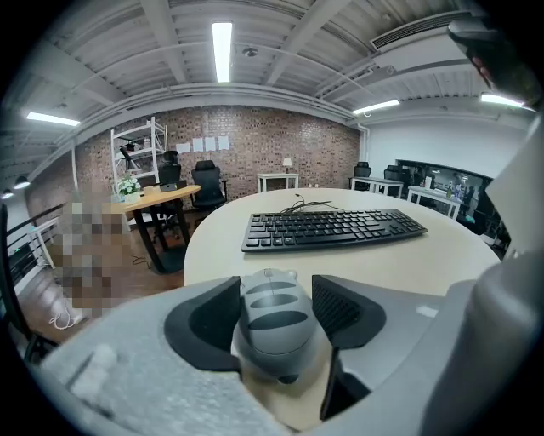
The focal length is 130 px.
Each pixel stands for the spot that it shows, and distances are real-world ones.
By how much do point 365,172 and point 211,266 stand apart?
4.14m

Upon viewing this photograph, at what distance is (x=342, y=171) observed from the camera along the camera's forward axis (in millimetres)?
3803

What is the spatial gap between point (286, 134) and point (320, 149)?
110.2 centimetres

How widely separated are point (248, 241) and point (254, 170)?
291.3 centimetres

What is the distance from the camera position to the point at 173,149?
209.5 cm

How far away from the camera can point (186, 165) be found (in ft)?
7.56

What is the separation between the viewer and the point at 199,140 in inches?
88.25

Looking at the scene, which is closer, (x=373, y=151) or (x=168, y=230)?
(x=168, y=230)

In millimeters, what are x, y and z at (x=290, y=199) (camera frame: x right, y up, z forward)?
(66, 63, 543)

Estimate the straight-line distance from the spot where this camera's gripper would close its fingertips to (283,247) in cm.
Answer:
8.5

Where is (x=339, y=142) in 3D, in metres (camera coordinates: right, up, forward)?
(2.004, 2.228, 3.434)

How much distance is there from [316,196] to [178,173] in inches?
78.07

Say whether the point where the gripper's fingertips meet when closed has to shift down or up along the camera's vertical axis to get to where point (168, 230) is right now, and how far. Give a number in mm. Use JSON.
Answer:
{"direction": "down", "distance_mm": 215}

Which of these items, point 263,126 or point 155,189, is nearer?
point 155,189

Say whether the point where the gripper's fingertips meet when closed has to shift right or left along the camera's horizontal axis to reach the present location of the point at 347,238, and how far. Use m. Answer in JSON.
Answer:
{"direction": "right", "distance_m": 0.117}

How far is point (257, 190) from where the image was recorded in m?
3.06

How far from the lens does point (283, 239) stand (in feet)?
0.69

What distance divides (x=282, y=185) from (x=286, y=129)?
1.41 metres

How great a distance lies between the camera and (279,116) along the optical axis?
103.71 inches

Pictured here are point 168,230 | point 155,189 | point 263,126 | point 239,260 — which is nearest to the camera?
point 239,260

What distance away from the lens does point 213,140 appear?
7.697ft

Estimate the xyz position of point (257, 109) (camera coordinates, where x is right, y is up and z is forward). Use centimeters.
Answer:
(-38.4, 238.2, 242.2)

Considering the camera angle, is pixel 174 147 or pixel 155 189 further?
pixel 174 147

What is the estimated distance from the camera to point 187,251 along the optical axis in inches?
7.97

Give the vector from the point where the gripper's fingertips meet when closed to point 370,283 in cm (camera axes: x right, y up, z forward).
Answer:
(11.4, -3.6, 2.0)

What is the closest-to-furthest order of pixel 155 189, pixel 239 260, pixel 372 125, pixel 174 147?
pixel 239 260, pixel 155 189, pixel 174 147, pixel 372 125

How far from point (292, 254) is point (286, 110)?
11.783ft
